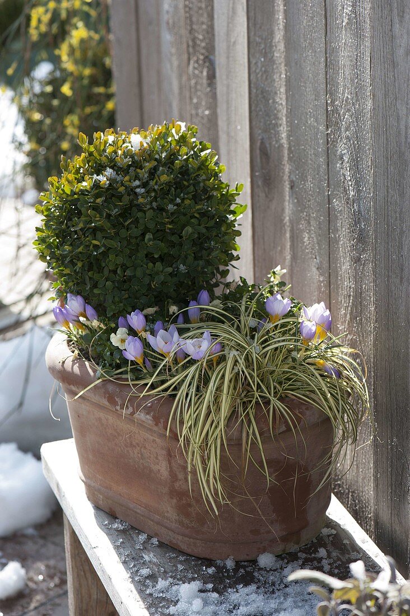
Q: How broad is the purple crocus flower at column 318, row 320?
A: About 0.04 m.
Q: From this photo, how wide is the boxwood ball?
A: About 0.29 m.
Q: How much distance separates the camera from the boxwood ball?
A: About 1.51 m.
